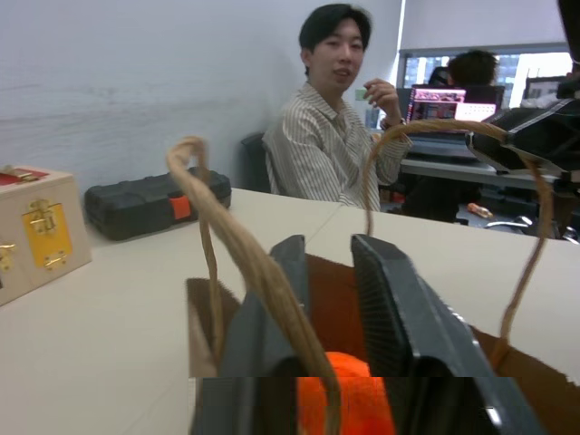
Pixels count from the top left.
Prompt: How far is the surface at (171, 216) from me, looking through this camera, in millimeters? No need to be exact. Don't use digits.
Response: six hundred sixty-eight millimetres

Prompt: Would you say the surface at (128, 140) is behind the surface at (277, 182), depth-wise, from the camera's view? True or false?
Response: false

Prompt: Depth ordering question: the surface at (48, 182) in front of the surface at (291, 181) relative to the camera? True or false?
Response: true

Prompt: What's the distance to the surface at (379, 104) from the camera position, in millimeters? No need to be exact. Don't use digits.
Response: nine hundred ninety-four millimetres

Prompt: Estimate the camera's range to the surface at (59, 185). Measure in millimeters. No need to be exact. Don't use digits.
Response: five hundred twenty-nine millimetres

